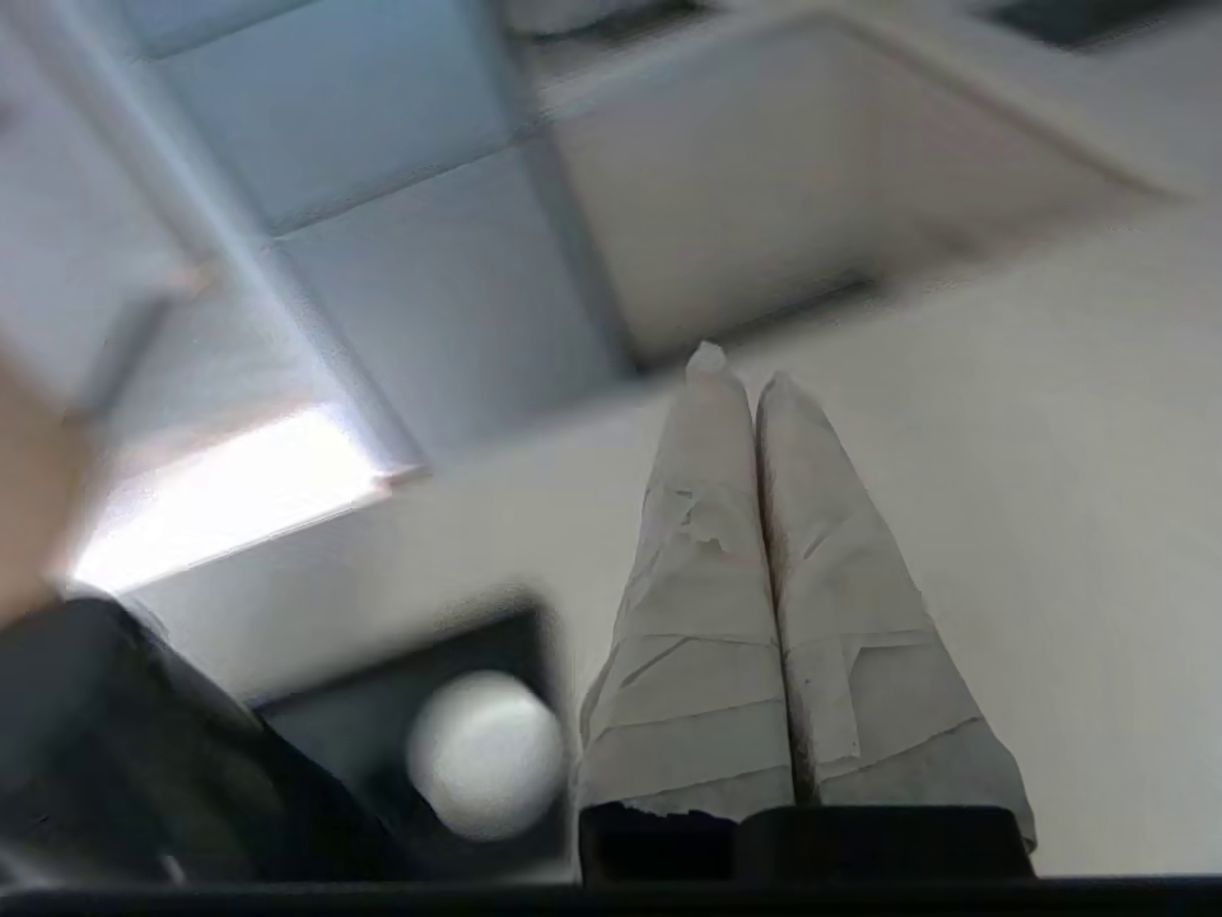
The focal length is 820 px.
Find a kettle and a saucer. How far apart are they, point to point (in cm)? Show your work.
Kettle: pixel (93, 752), depth: about 41.8 cm
Saucer: pixel (486, 755), depth: about 56.4 cm
Offset across the image: about 17.8 cm
Depth offset = 56.4 - 41.8 = 14.6 cm
Distance = sqrt(offset across the image^2 + depth offset^2) = sqrt(17.8^2 + 14.6^2) = 23.0 cm
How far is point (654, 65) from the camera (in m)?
1.763
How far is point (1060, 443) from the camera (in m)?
0.655
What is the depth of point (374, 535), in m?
0.775
